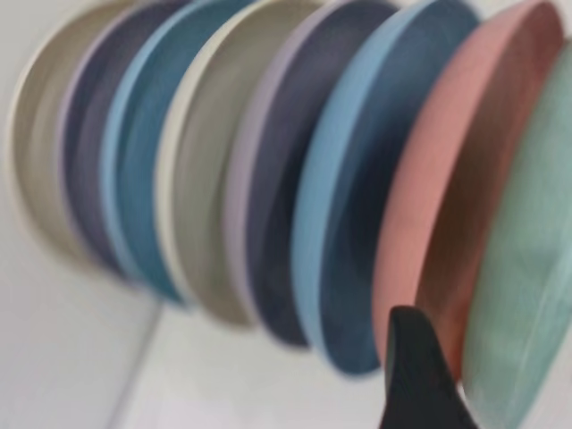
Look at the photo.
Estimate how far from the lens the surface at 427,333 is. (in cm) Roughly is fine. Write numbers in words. eleven centimetres
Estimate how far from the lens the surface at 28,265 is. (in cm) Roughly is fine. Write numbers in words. forty-four centimetres
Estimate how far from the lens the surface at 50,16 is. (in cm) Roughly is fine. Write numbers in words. forty-two centimetres
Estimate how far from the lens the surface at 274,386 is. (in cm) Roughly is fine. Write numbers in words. forty-three centimetres
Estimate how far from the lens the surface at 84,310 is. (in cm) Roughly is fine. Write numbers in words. forty-eight centimetres
